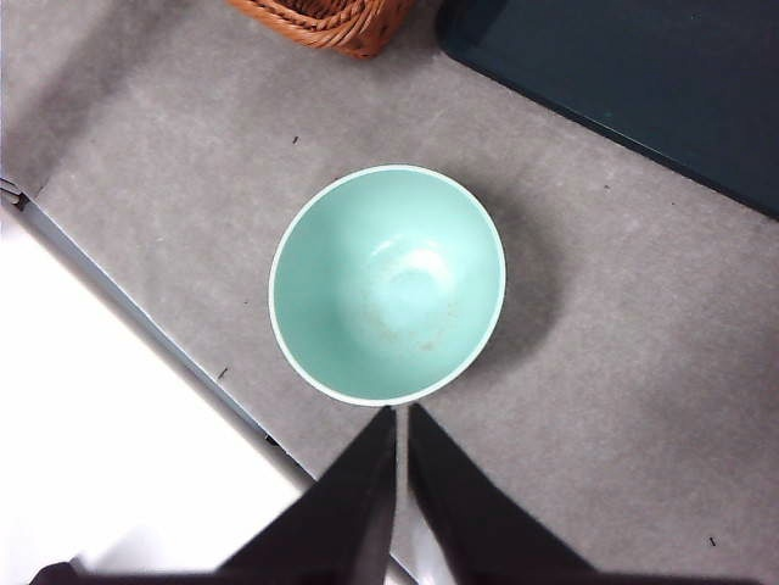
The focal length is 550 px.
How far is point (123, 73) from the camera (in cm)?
42.5
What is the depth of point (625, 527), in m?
0.261
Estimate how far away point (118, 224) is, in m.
0.392
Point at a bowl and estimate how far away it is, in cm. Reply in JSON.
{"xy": [387, 285], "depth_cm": 31.9}
